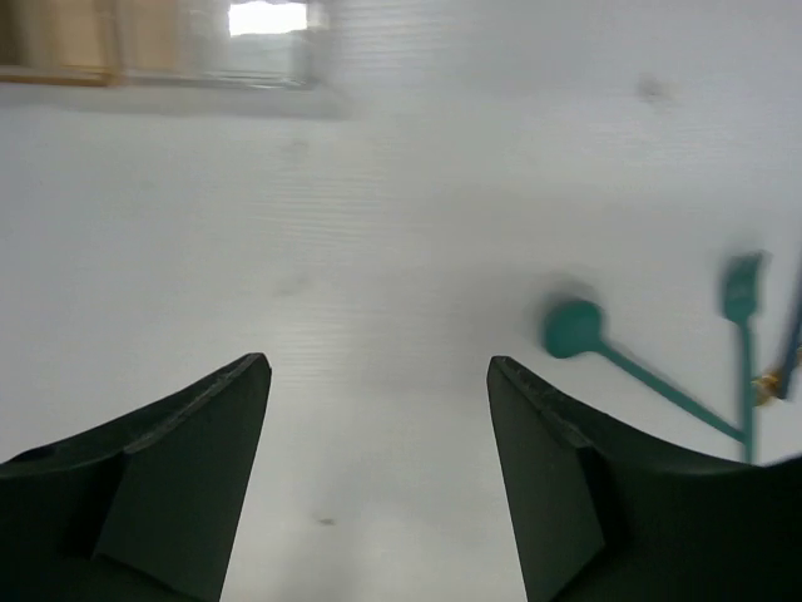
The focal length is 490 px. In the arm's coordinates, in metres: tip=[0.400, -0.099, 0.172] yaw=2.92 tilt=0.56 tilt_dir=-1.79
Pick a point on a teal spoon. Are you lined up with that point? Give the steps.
Teal spoon: at (574, 329)
Going straight down, the gripper lands at: (387, 256)
Offset right in the image ≈ 0.113 m
Offset up in the image ≈ -0.041 m
Image right, in the arm's axes = (cos(yaw), sin(yaw)) = (cos(2.92), sin(2.92)) = (-0.976, 0.220)
Image up, in the arm's axes = (-sin(yaw), cos(yaw)) = (-0.220, -0.976)
Move = offset right * image right + offset up * image up = 0.113 * (-0.976, 0.220) + (-0.041) * (-0.220, -0.976) = (-0.101, 0.065) m
Target = tip + move = (0.400, -0.099) + (-0.101, 0.065) = (0.299, -0.034) m
Length of the move = sqrt((-0.101)^2 + 0.065^2) = 0.120 m
Lined up (within 0.02 m)? 0.120 >= 0.02, so no
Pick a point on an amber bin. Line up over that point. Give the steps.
Amber bin: at (75, 38)
Going straight down, the gripper lands at: (387, 256)
Offset right in the image ≈ -0.167 m
Offset up in the image ≈ 0.117 m
Image right, in the arm's axes = (cos(yaw), sin(yaw)) = (cos(2.92), sin(2.92)) = (-0.976, 0.220)
Image up, in the arm's axes = (-sin(yaw), cos(yaw)) = (-0.220, -0.976)
Move = offset right * image right + offset up * image up = -0.167 * (-0.976, 0.220) + 0.117 * (-0.220, -0.976) = (0.137, -0.151) m
Target = tip + move = (0.400, -0.099) + (0.137, -0.151) = (0.537, -0.250) m
Length of the move = sqrt(0.137^2 + (-0.151)^2) = 0.204 m
Lined up to begin with (within 0.02 m)? 0.204 >= 0.02, so no
